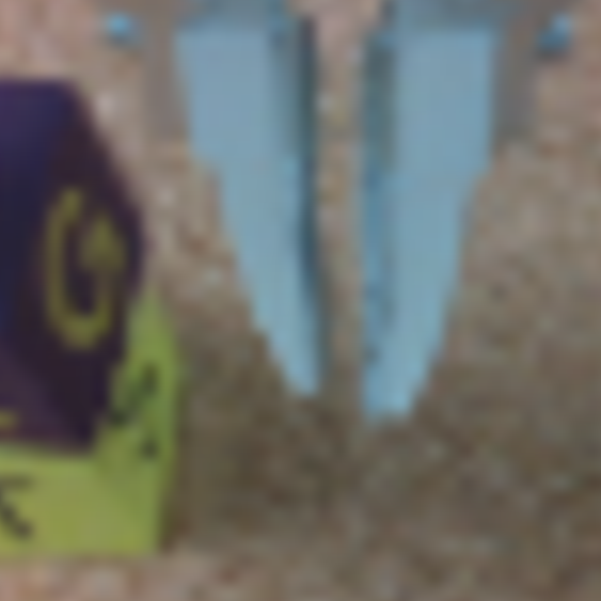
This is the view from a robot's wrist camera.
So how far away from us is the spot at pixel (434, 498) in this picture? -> 236 millimetres.
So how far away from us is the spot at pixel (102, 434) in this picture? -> 214 millimetres.
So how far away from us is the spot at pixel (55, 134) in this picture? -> 196 millimetres.
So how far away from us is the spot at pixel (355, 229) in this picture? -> 261 millimetres.
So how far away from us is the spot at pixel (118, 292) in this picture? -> 214 millimetres.
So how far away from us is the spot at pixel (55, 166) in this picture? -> 195 millimetres.
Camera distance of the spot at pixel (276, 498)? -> 241 millimetres.
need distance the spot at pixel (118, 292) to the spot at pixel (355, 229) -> 57 millimetres.
